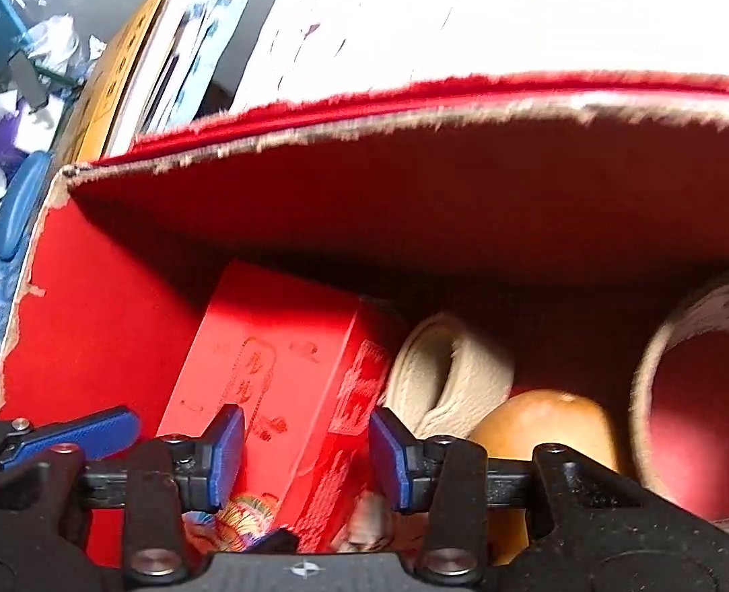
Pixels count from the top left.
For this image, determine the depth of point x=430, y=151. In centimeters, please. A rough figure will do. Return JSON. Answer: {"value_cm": 11}
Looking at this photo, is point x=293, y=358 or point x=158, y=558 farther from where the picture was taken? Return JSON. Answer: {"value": "point x=293, y=358"}
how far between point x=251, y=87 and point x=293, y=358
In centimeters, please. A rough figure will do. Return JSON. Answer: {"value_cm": 24}
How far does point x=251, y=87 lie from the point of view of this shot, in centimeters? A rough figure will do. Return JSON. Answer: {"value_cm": 35}
